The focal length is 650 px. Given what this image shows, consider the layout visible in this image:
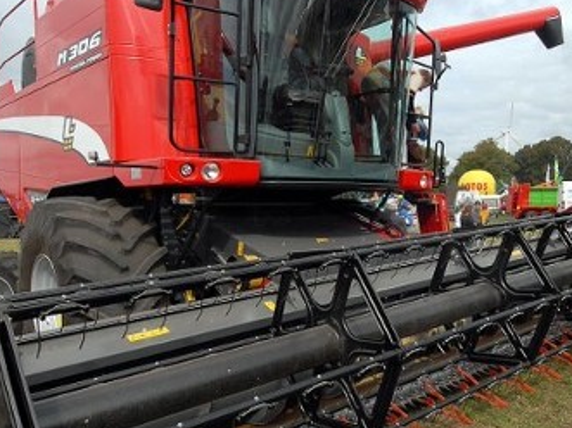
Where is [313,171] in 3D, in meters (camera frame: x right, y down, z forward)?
(0.16, -0.23, 3.68)

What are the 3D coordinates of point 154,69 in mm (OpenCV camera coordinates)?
(-750, -840, 4101)

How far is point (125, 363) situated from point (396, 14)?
264 cm

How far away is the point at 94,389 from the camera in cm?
216

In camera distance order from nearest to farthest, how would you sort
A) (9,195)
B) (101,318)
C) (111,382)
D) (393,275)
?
(111,382) → (101,318) → (393,275) → (9,195)

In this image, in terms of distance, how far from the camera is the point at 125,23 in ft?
13.7

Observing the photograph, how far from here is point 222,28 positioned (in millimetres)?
3709

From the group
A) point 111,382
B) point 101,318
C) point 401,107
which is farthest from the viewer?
point 401,107

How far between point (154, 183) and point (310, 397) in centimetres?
141

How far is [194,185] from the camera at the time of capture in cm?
343

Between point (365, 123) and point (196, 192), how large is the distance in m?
1.14

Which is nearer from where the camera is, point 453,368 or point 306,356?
point 306,356

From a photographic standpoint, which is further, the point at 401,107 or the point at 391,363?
the point at 401,107

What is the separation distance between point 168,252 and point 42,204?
972 millimetres

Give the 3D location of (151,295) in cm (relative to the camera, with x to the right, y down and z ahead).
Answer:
(-53, 33, 272)

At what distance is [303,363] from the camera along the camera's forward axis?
2.49 meters

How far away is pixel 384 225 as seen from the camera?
456cm

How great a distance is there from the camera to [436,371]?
339cm

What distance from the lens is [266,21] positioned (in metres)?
3.52

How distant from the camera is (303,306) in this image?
2863 millimetres

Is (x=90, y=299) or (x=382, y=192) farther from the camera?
(x=382, y=192)

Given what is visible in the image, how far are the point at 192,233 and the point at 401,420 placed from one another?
163 cm

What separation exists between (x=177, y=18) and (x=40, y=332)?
2.25 m
